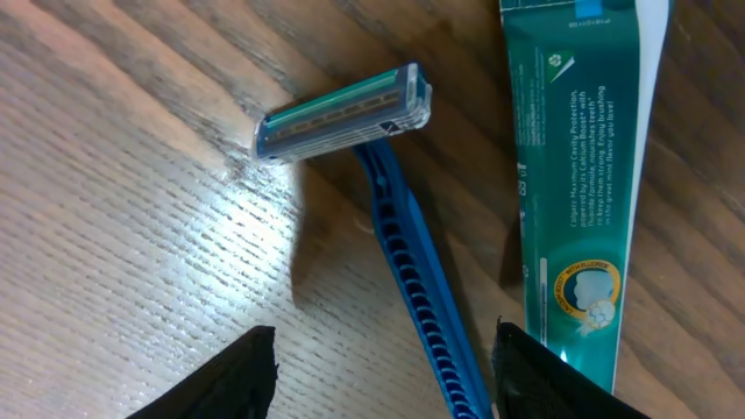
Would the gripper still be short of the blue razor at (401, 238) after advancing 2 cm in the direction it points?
No
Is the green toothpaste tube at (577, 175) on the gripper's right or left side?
right
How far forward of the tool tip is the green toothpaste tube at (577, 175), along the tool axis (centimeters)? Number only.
0.6
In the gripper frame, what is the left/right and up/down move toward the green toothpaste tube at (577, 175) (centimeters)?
4.5 to the right and 4.3 up
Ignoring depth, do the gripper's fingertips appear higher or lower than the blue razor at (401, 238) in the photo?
Lower
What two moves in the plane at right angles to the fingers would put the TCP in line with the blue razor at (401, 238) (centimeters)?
0.7 to the right and 2.5 up
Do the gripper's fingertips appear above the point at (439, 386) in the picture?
Yes
